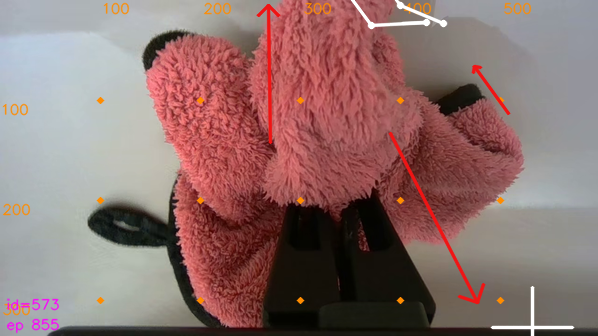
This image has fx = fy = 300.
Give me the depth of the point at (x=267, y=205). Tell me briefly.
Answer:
Somewhere near 4.5in.
